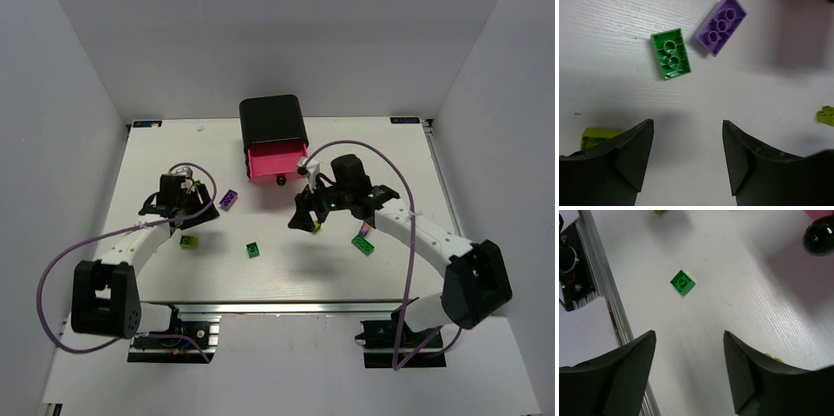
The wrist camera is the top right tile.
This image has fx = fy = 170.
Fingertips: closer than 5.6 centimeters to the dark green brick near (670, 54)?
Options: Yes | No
No

